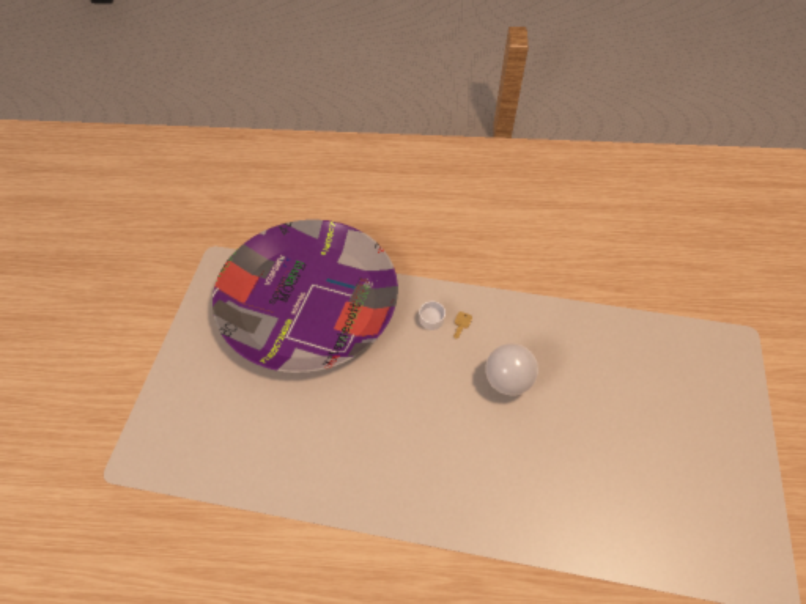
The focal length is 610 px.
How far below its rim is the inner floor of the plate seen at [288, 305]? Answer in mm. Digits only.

19

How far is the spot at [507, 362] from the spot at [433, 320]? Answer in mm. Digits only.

122

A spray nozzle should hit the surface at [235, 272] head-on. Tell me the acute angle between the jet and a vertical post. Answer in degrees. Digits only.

37

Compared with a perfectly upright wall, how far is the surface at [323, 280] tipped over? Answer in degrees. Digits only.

90

